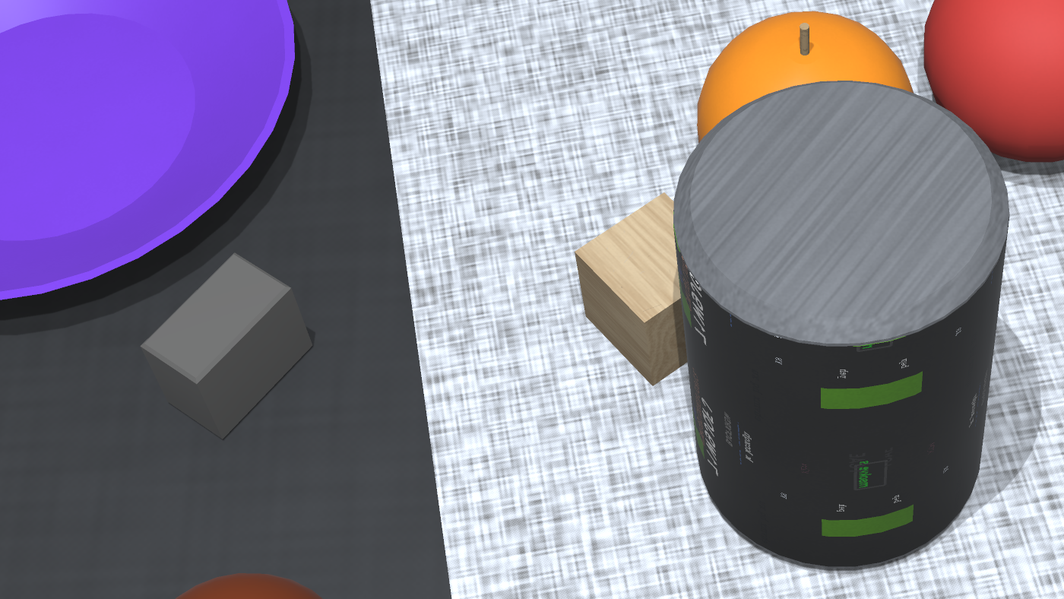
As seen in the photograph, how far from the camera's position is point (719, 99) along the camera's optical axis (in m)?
0.550

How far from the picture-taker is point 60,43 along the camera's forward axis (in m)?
0.653

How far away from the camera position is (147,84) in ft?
2.092

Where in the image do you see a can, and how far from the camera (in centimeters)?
(840, 317), 42.7 centimeters

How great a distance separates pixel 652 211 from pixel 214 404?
0.427 ft

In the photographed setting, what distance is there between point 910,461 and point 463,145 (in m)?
0.196

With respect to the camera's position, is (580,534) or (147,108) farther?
(147,108)

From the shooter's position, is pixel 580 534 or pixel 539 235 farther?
pixel 539 235

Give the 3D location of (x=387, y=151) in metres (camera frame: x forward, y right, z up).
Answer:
(0.615, -0.044, 0.045)

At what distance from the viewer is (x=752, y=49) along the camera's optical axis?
549 mm

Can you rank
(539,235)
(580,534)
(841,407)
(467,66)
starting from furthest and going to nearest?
(467,66), (539,235), (580,534), (841,407)

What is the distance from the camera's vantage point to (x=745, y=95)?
1.782ft

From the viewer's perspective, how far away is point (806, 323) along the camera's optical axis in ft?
1.408

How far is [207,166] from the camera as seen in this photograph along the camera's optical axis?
1.976 ft

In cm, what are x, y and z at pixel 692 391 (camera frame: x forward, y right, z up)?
(49.8, 4.0, -2.3)

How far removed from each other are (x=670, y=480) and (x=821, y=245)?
0.384ft

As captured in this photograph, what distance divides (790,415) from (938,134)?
0.071 metres

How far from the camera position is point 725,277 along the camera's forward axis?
0.437 metres
